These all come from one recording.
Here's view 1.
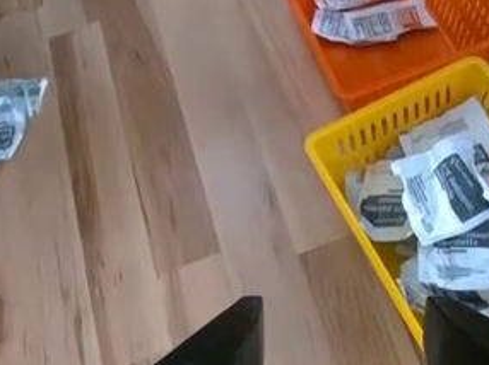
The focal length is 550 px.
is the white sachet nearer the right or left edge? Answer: right
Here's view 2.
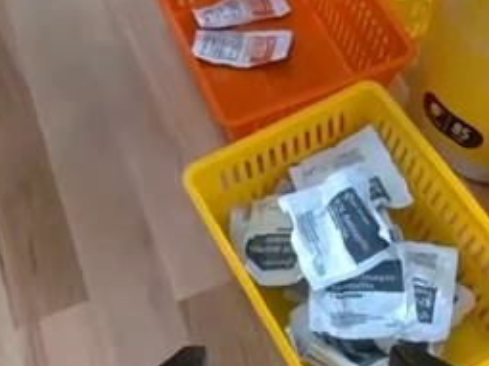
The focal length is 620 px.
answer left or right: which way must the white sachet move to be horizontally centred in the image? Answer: left
